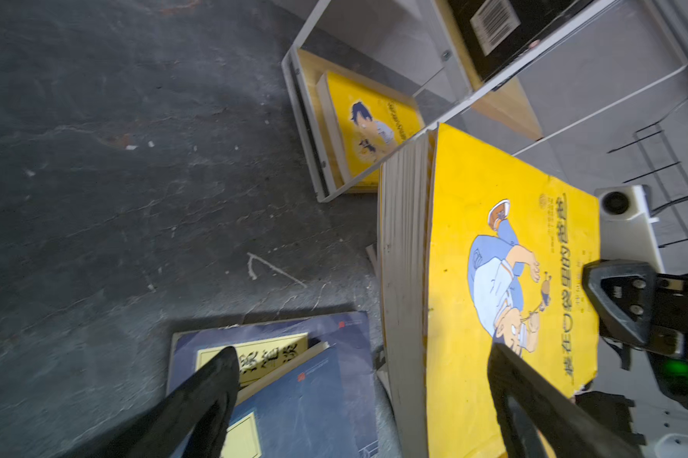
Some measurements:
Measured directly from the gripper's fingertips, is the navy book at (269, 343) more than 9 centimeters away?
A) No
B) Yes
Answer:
B)
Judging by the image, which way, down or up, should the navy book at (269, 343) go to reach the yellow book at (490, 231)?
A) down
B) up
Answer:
B)
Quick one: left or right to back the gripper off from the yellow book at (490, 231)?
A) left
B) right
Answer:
A)
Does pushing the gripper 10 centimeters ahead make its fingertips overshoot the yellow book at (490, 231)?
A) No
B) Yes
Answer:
B)
